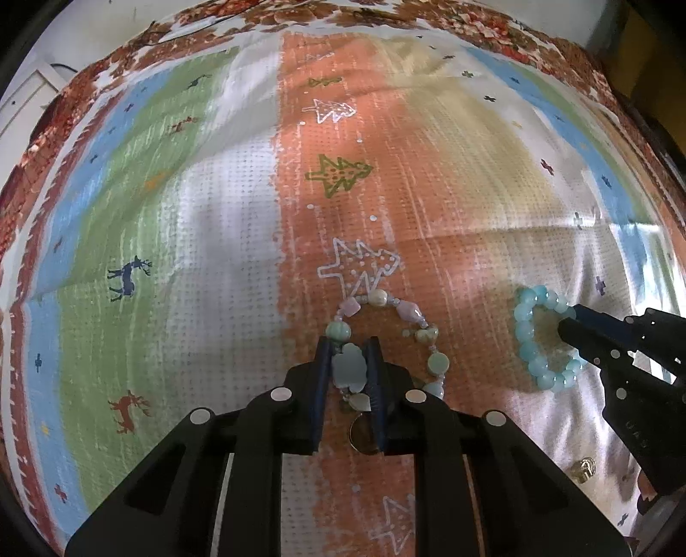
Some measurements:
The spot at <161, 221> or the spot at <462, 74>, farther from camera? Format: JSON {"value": "spot at <462, 74>"}
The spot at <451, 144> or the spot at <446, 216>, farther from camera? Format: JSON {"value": "spot at <451, 144>"}
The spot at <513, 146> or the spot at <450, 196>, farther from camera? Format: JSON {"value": "spot at <513, 146>"}
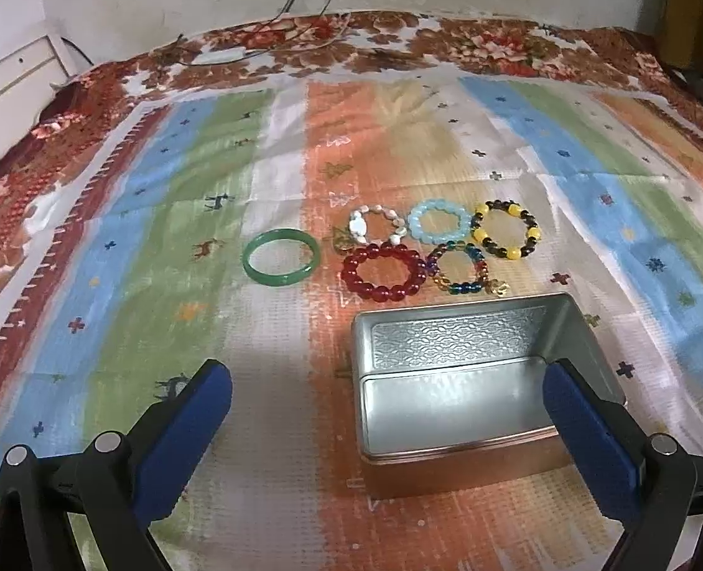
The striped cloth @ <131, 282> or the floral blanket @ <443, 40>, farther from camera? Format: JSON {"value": "floral blanket"}
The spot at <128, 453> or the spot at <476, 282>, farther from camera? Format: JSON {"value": "spot at <476, 282>"}
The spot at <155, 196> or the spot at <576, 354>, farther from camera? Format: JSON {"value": "spot at <155, 196>"}
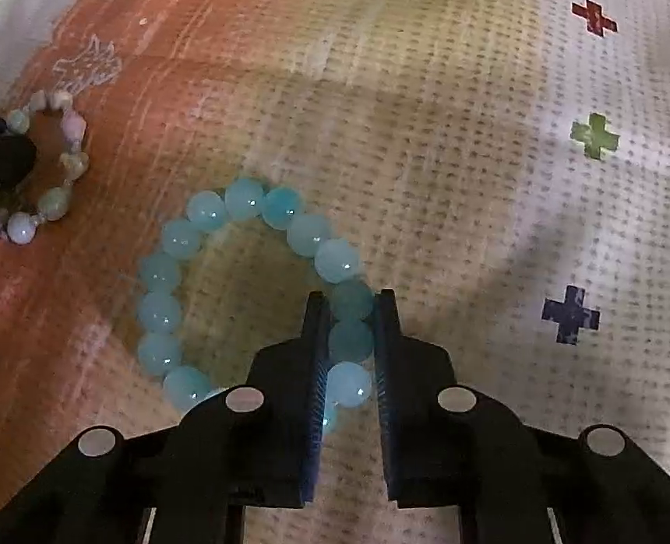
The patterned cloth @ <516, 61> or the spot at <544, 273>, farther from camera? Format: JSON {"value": "patterned cloth @ <516, 61>"}
